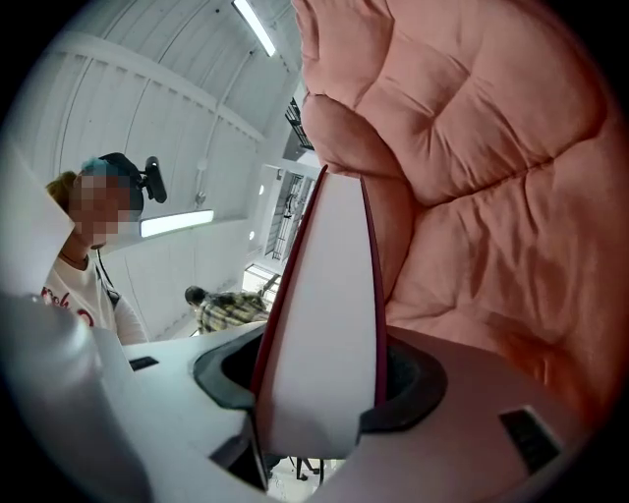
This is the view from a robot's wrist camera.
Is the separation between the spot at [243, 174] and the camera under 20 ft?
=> yes
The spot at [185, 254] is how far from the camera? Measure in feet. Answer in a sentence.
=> Seen from the camera, the spot at [185, 254] lies at a depth of 6.9 ft.
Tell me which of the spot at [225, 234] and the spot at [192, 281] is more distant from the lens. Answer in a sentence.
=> For the spot at [225, 234] versus the spot at [192, 281], the deeper object is the spot at [225, 234].
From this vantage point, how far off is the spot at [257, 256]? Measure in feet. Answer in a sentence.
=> From the lens, the spot at [257, 256] is about 14.2 ft away.
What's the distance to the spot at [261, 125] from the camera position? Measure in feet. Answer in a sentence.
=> The distance between the lens and the spot at [261, 125] is 8.6 ft.
